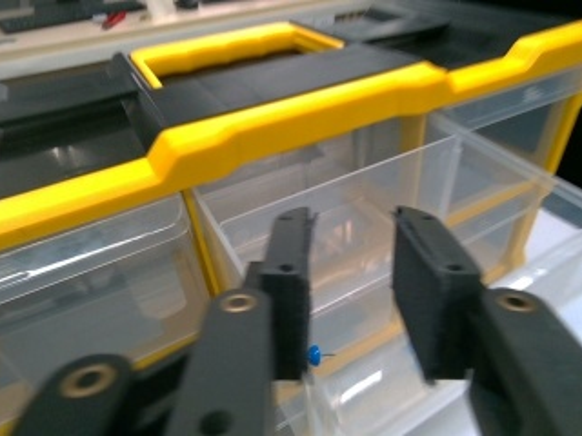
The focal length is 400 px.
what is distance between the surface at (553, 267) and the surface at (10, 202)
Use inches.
Approx. 6.6in.

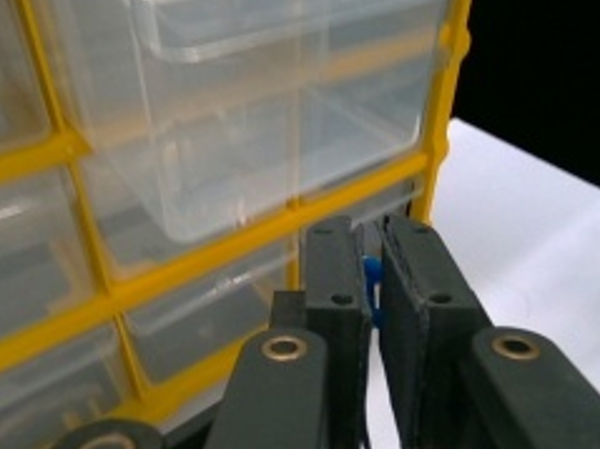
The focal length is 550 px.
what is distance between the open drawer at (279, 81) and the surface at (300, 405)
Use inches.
Approx. 4.7in.

